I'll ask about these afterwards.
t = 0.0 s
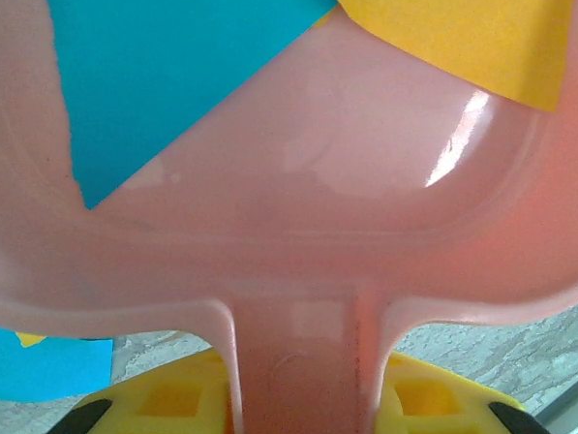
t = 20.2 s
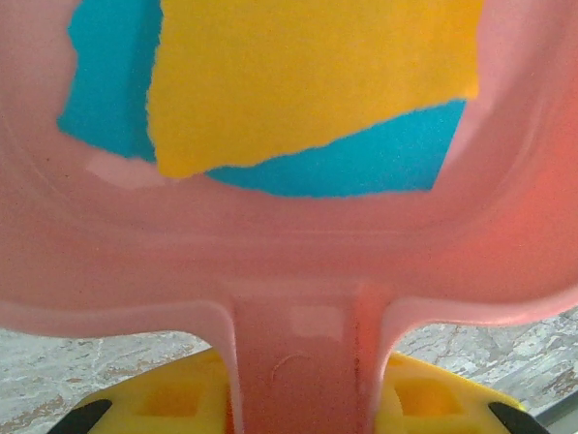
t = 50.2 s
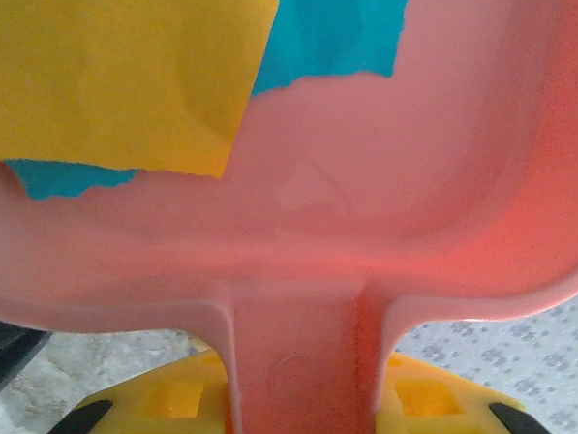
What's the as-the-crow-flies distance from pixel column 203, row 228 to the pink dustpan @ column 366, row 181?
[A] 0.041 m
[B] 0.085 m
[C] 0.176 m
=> A
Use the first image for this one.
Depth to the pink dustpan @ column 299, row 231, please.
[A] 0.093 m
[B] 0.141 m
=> A
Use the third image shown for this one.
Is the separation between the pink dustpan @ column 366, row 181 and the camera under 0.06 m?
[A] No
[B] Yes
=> A
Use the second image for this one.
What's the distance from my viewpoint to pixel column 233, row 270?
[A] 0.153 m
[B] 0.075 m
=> B
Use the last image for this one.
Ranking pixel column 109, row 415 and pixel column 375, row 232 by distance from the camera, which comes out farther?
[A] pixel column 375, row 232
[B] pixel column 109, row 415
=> A
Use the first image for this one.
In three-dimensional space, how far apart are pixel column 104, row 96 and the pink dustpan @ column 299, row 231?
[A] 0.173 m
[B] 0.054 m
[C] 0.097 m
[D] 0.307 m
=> B
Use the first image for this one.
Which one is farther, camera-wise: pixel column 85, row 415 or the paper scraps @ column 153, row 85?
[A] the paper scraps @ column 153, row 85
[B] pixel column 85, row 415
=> A
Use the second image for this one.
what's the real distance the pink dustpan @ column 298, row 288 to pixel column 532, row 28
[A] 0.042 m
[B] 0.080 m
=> B
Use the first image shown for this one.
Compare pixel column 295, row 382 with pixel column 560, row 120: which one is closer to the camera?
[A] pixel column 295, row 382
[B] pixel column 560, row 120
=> A
